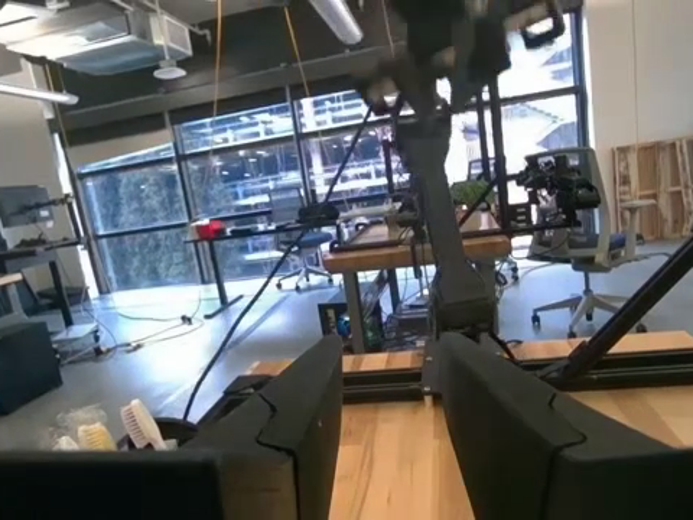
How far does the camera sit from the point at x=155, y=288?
about 5.449 metres
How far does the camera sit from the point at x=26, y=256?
about 3.888 metres
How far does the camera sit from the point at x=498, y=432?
about 0.074 metres
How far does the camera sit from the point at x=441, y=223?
about 0.650 metres
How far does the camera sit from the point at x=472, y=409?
about 0.084 metres
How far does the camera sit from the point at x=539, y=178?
about 2.127 metres
